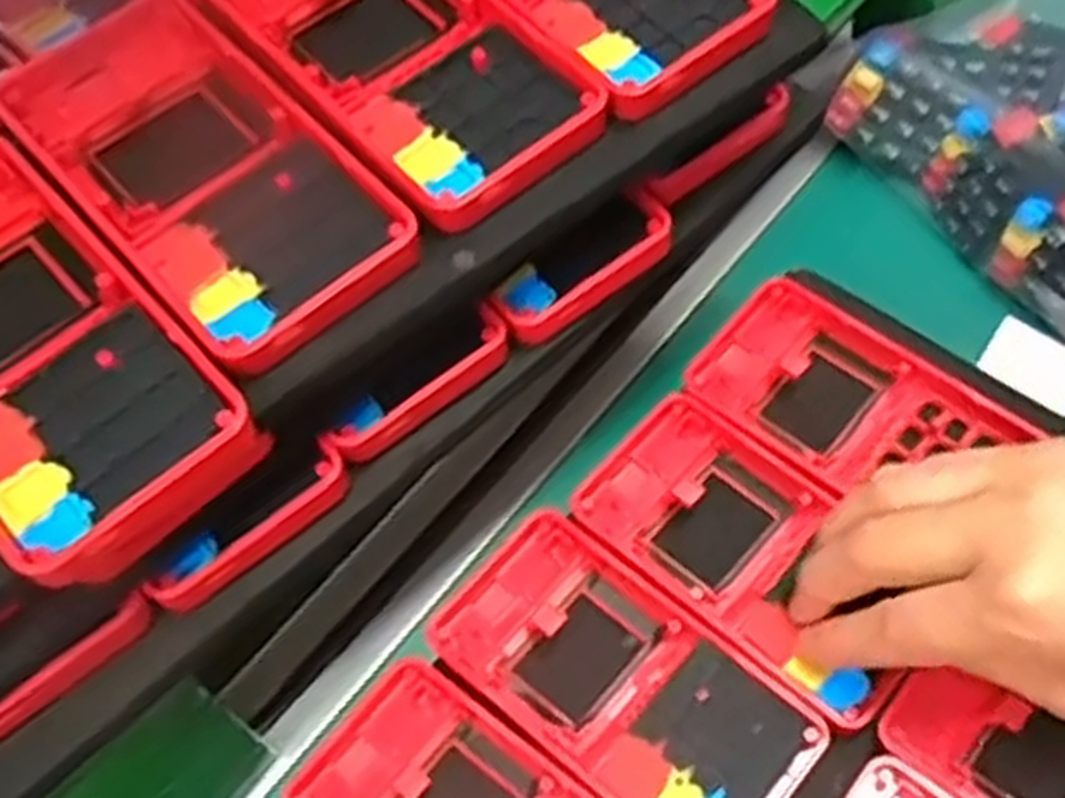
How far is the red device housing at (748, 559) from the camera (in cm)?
39.2
